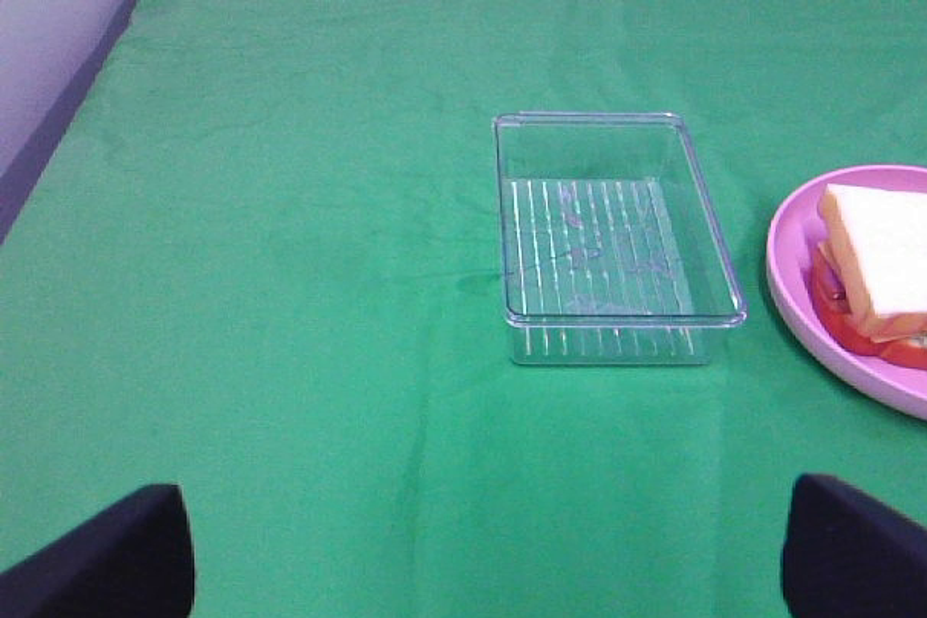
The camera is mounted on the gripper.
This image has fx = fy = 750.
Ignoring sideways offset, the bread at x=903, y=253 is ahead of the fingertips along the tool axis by 0.33 metres.
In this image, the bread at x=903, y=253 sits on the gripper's right.
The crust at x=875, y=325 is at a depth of 0.43 metres.
